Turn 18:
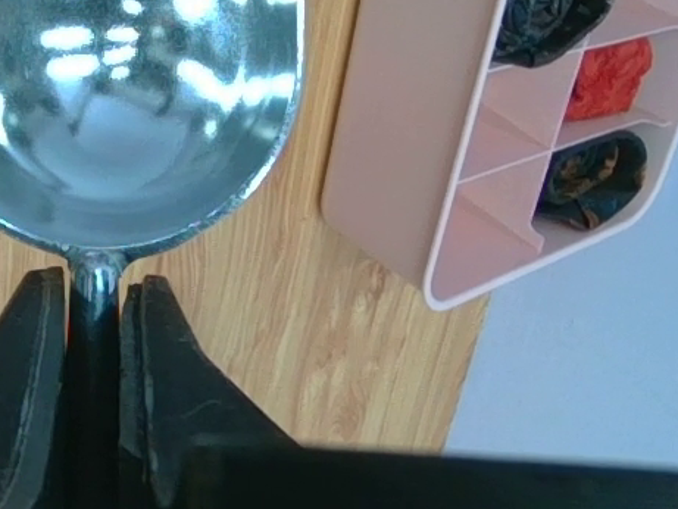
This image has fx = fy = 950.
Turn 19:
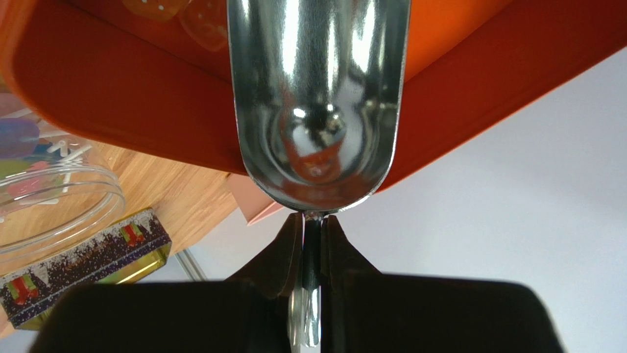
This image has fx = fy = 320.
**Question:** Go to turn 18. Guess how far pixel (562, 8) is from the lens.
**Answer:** 499mm

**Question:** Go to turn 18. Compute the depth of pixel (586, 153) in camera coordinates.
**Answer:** 633mm

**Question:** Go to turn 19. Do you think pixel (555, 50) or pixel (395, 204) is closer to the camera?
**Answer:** Pixel (555, 50)

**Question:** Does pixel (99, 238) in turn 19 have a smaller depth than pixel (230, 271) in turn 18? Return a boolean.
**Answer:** True

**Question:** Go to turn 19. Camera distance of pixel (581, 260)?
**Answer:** 497mm

